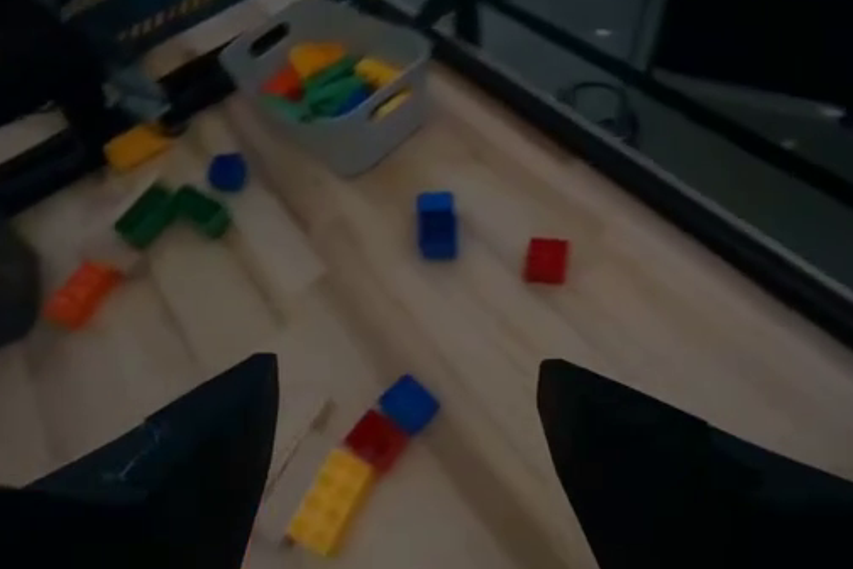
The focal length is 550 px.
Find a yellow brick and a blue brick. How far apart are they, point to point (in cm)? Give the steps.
Yellow brick: at (334, 498), depth ~ 36.4 cm
Blue brick: at (410, 405), depth ~ 38.9 cm
Offset in the image plane ~ 7.7 cm
Depth offset = 38.9 - 36.4 = 2.5 cm
Distance = sqrt(offset in the image plane**2 + depth offset**2) = sqrt(7.7**2 + 2.5**2) = 8.1 cm
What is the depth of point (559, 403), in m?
0.098
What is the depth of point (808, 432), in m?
0.351
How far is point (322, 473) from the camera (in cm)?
37.6
